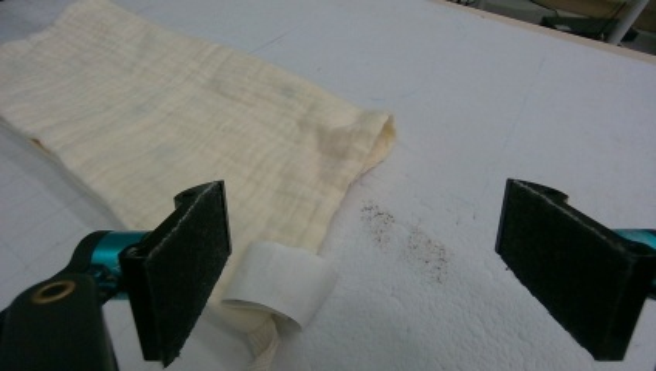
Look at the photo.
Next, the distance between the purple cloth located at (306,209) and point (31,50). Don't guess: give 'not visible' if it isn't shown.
not visible
Point to the cloth, then give the depth in inches. Don't guess: give 'not visible' if it isn't shown.
(192,116), 8.7 inches
